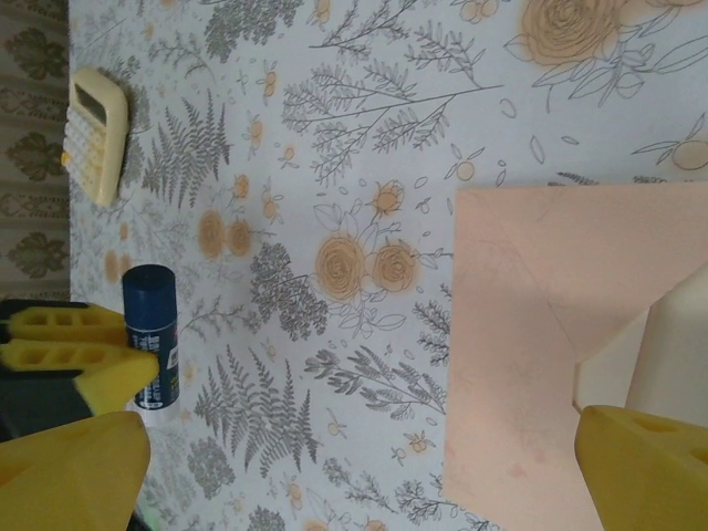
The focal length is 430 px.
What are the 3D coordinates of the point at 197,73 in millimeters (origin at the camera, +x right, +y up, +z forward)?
(-136, 163, 366)

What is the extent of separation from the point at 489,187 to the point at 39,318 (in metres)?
0.24

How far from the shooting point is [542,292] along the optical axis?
19.0 centimetres

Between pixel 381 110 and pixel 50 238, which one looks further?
pixel 50 238

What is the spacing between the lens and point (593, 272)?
0.18 meters

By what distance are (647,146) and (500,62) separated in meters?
0.07

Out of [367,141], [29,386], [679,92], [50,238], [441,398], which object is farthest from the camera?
[50,238]

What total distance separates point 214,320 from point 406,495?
20.9 centimetres

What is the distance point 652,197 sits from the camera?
0.532ft

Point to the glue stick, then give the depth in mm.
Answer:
(153,332), 218 mm

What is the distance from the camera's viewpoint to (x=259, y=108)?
0.31m

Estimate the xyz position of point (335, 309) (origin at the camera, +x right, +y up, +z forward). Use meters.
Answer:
(-0.013, -0.028, 0.272)

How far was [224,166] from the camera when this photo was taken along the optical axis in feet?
1.13

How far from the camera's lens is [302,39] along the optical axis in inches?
11.12

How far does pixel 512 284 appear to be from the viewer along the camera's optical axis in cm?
19.8

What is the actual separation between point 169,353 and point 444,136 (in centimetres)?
18.4

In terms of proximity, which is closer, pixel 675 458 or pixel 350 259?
pixel 675 458

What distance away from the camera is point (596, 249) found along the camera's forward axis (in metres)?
0.17

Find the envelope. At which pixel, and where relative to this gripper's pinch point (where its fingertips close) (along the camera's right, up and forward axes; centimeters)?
(514, 332), offset (7.2, 0.5, 10.6)
